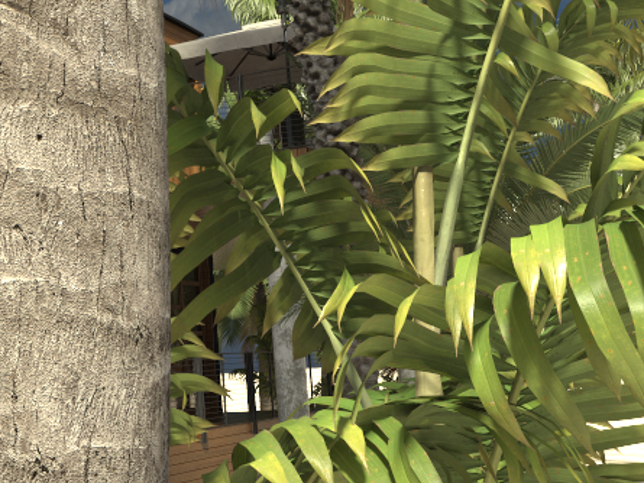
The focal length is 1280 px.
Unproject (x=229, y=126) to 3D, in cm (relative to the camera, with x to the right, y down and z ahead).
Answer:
(-22, -27, 302)

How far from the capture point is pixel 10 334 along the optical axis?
1321 mm

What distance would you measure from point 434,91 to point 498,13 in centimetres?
29

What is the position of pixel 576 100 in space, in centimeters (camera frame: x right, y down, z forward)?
(114, -64, 596)

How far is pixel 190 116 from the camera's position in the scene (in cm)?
292

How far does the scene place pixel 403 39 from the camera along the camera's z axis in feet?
10.7

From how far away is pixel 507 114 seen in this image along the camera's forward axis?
375 cm

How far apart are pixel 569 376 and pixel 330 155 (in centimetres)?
73

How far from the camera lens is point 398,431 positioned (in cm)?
238

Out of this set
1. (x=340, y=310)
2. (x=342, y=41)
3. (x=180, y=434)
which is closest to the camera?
(x=340, y=310)

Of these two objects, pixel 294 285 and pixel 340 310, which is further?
pixel 294 285

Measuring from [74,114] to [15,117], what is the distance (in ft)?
0.22

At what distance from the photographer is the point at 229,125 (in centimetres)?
302

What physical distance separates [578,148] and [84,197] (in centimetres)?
1089

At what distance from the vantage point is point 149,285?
1446mm

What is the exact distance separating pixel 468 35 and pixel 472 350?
148 cm

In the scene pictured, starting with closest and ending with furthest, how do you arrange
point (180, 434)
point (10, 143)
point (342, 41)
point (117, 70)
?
point (10, 143), point (117, 70), point (342, 41), point (180, 434)

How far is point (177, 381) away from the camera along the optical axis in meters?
4.95

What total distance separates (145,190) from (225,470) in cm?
99

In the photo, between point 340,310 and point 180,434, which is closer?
point 340,310

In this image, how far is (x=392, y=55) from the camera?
10.8 ft

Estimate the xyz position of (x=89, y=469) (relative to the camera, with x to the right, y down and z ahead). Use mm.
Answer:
(-248, 243, 1353)
